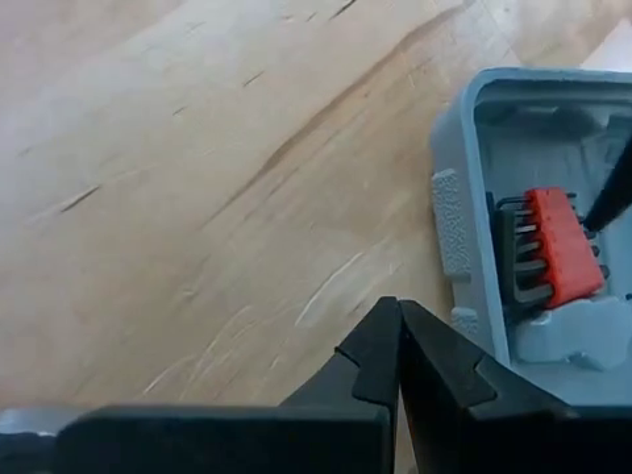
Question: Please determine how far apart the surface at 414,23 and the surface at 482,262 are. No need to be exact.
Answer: approx. 3 in

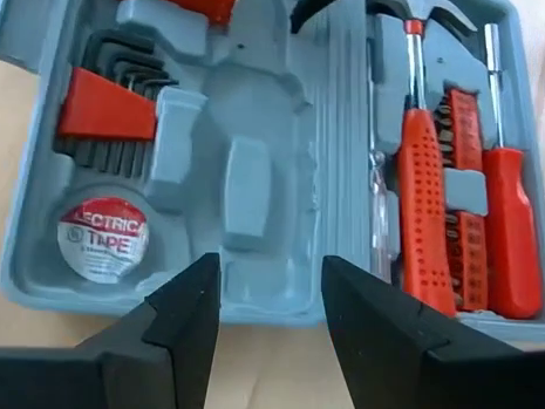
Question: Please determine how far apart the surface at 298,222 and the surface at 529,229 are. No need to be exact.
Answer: approx. 5 in

